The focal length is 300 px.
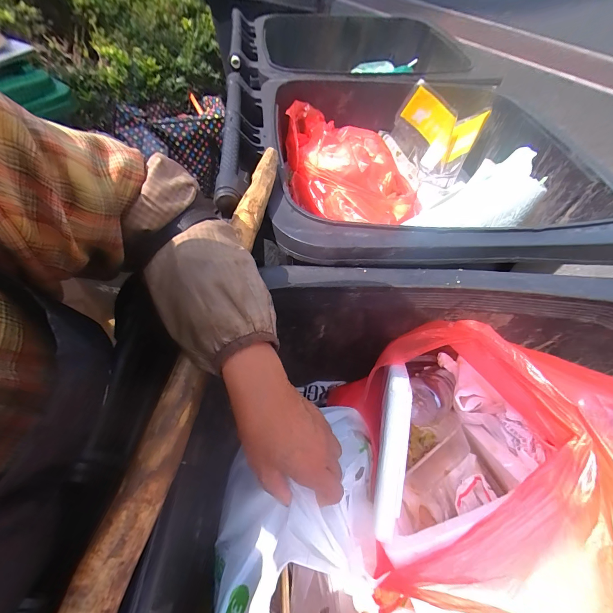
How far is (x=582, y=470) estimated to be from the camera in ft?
0.789

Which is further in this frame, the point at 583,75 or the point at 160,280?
the point at 583,75

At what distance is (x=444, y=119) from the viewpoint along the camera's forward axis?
2.279 ft

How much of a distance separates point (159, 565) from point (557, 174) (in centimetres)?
84.0

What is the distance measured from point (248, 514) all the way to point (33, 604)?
15.8cm

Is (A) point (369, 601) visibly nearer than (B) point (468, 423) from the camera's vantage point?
Yes

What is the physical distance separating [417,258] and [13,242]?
15.86 inches

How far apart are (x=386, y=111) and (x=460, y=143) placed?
0.202 metres

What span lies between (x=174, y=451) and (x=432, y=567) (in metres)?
0.225

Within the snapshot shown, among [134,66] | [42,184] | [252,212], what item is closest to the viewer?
[42,184]

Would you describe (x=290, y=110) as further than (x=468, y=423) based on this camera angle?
Yes

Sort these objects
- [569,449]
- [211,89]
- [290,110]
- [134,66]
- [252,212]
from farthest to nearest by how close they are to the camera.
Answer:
[211,89] → [134,66] → [290,110] → [252,212] → [569,449]

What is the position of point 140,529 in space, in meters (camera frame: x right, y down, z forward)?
(-0.116, 0.155, 0.210)

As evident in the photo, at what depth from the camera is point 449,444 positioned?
399mm

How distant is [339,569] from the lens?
25.7cm

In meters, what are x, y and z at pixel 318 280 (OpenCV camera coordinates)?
(0.015, -0.033, 0.386)

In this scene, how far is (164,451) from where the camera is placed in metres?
0.231

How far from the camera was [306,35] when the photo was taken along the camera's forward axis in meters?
0.875

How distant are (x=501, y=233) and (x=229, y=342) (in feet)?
1.284

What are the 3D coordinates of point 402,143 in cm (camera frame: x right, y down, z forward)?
(25.3, -42.6, 78.9)

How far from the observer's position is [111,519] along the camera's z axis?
0.206 metres

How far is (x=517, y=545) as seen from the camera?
0.746 feet

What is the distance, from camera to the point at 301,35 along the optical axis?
0.865 m
